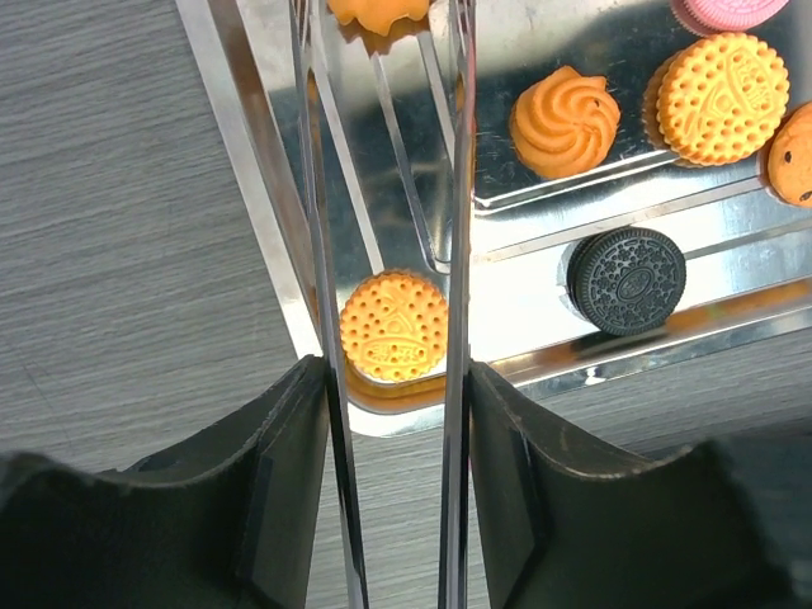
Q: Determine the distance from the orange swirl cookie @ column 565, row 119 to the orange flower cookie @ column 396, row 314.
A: Looks like 10.0 cm.
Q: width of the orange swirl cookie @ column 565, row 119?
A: roughly 4.0 cm
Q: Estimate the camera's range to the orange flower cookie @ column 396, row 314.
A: 20.7 cm from the camera.
